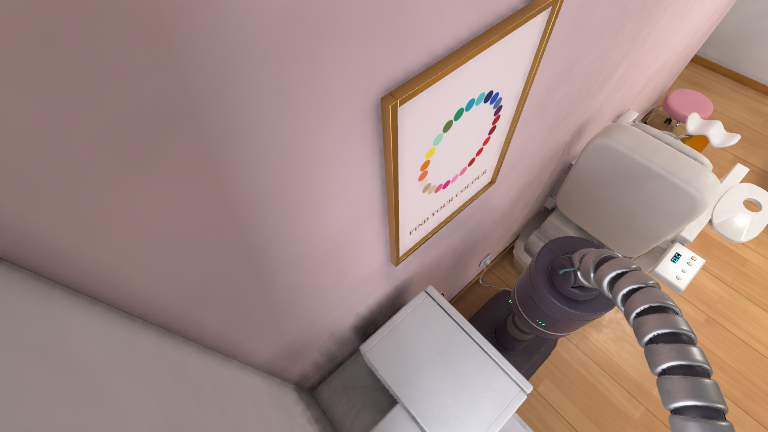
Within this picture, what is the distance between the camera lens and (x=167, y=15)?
0.282m

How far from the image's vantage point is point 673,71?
96.76 inches

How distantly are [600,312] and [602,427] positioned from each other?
4.173 feet

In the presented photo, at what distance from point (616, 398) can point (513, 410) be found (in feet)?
4.955

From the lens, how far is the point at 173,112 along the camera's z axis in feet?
1.096

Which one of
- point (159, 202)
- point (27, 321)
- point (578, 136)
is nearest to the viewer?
point (27, 321)

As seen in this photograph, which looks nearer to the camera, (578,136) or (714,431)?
(714,431)

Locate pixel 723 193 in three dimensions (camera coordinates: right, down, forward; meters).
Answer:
(1.696, -0.112, 1.800)

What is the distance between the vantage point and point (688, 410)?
0.667m

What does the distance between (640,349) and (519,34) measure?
2289 mm

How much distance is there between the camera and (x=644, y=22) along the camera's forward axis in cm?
120.2

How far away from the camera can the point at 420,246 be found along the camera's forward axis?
3.442ft

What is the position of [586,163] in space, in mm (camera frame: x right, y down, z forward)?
(909, -236, 1618)

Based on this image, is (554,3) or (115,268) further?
(554,3)

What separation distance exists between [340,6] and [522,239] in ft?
7.158

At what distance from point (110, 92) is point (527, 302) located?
54.05 inches

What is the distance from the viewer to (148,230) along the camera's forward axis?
0.400m

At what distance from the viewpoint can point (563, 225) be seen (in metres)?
2.060

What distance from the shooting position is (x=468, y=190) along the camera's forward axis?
1053mm

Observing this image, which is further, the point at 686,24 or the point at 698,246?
the point at 698,246

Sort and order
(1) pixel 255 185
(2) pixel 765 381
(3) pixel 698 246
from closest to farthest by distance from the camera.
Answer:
(1) pixel 255 185 → (2) pixel 765 381 → (3) pixel 698 246

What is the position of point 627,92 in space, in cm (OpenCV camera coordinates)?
(122.3, -62.0, 181.0)

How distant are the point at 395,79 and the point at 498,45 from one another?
240 mm
